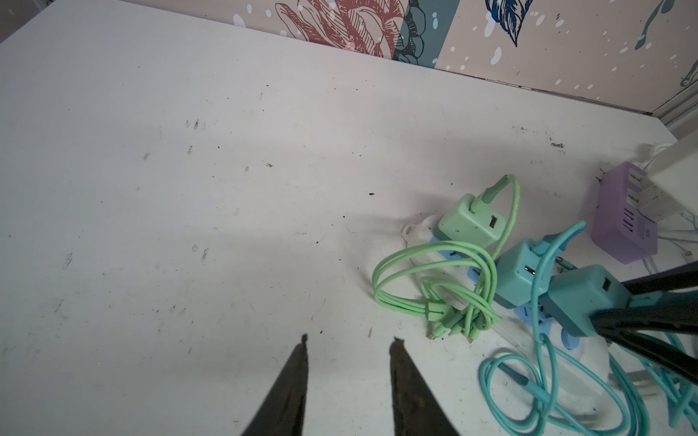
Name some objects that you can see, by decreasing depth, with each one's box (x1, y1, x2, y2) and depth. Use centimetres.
purple power adapter: [591, 162, 657, 264], 29.3 cm
white power strip: [402, 215, 610, 396], 21.2 cm
green power adapter: [434, 176, 509, 248], 20.0 cm
teal cable: [479, 221, 650, 436], 19.8 cm
green cable: [372, 175, 520, 340], 19.2 cm

